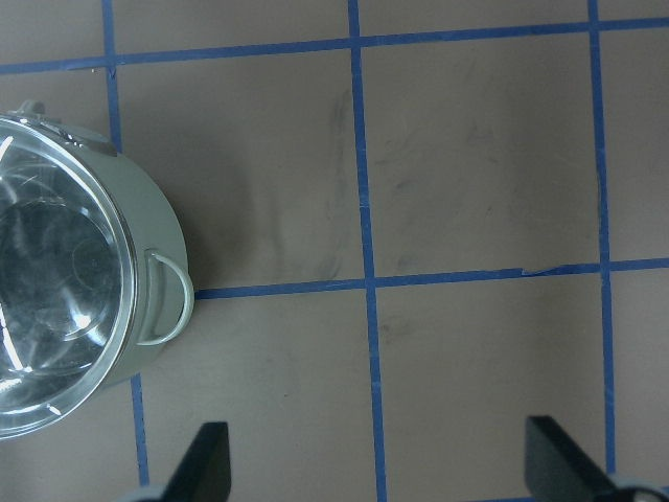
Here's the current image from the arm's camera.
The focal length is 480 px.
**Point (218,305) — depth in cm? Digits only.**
48.5

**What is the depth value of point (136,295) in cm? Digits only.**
34.9

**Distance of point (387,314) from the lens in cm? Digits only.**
48.5

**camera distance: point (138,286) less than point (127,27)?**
Yep

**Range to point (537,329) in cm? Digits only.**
48.6

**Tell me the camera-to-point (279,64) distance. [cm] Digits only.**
47.3

